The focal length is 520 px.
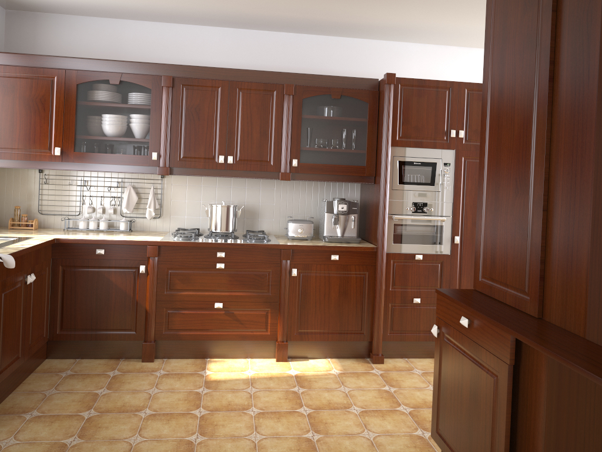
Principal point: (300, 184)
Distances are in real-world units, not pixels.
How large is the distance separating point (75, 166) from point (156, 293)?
3.38 feet

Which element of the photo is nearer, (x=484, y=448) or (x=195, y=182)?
(x=484, y=448)

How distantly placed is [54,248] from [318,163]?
188 centimetres

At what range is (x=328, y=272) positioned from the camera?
12.1 feet

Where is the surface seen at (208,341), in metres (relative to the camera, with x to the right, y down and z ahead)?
(-0.63, 1.08, 3.59)

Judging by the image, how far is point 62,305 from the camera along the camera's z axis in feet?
11.3

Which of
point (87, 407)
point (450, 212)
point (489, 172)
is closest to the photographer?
point (489, 172)

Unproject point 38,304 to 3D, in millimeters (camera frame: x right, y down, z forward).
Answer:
(-1626, 744, 3219)

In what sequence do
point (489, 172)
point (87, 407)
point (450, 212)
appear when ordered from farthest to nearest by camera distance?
point (450, 212)
point (87, 407)
point (489, 172)

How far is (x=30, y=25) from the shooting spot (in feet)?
12.9

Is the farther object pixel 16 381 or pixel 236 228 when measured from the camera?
pixel 236 228

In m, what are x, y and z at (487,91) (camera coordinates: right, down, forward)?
(0.83, -0.41, 2.30)

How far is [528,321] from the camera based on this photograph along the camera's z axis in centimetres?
182

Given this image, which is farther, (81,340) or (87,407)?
(81,340)

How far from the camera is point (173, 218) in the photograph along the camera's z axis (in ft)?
13.4

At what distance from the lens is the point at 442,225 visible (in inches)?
149

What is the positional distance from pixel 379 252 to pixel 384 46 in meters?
1.75

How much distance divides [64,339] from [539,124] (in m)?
3.14

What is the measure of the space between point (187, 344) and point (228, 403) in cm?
78

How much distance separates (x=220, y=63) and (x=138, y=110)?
842 millimetres

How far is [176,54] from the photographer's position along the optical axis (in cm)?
408

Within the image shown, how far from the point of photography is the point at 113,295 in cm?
348

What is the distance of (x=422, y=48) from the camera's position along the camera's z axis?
4342 mm
